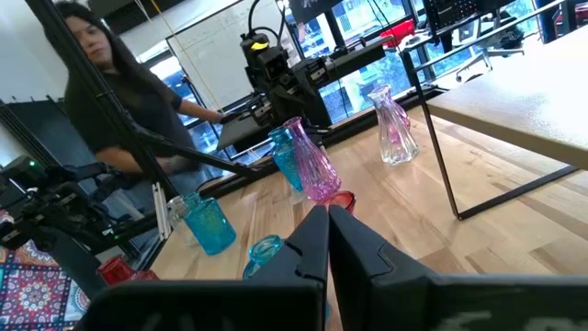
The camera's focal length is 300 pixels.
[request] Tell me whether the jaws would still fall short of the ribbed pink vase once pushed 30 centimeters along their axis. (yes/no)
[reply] Yes
